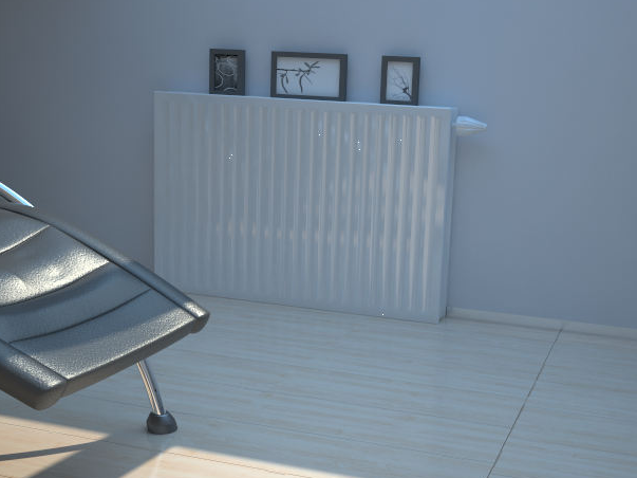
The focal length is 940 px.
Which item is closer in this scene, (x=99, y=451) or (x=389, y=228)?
(x=99, y=451)

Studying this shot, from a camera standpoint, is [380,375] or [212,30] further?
[212,30]

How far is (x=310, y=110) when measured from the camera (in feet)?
11.6

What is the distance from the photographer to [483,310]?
3528mm

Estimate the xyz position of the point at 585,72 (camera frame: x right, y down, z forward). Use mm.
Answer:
(942, -587, 3263)

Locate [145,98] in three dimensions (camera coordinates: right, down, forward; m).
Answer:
(-0.71, -0.57, 3.92)

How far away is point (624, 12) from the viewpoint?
3.19 m

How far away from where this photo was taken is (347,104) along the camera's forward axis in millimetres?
3469

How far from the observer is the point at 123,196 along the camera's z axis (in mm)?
4022

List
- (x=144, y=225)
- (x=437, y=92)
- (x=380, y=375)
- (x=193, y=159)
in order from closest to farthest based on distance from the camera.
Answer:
(x=380, y=375), (x=437, y=92), (x=193, y=159), (x=144, y=225)

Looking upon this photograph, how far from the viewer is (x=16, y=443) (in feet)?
7.49

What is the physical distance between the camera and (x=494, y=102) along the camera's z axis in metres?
3.40

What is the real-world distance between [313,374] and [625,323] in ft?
4.07

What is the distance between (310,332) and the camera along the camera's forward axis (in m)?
3.31

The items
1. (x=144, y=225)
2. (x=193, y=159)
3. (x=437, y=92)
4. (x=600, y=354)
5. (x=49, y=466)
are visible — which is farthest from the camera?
(x=144, y=225)

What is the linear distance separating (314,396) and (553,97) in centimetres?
144

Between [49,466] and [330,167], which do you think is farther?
[330,167]

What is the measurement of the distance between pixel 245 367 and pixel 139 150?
1.40m

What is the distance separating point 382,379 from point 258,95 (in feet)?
4.62

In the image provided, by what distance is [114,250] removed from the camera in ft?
7.45

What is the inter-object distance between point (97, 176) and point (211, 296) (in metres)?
0.75

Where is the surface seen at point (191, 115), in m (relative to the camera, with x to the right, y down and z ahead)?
(-0.49, -0.48, 3.71)

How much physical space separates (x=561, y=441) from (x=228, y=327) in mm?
1383
